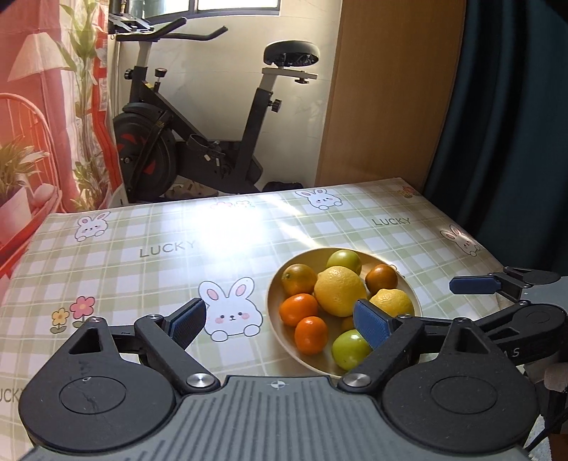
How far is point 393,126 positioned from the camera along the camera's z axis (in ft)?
1.903

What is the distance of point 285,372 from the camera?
0.249 meters

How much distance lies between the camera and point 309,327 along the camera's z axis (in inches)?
9.92

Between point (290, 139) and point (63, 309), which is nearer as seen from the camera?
point (63, 309)

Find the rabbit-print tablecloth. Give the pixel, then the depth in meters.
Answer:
[159, 248], 0.375 meters

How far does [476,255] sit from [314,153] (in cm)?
117.0

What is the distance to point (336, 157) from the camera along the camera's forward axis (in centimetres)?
67.0

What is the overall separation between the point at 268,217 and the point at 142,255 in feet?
0.719

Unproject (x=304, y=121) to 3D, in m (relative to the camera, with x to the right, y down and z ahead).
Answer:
(0.141, -0.634, 1.322)

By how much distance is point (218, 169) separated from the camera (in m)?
1.108

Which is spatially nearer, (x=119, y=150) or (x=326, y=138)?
(x=326, y=138)

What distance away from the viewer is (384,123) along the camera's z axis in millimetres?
581

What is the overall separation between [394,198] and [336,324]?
15.15 inches

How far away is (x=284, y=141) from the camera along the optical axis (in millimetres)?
1356

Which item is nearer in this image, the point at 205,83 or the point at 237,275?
the point at 237,275

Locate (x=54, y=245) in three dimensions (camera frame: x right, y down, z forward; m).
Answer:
(-0.399, 0.010, 0.350)

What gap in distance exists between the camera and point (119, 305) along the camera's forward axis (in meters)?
0.287

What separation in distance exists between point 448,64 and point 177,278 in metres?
0.733
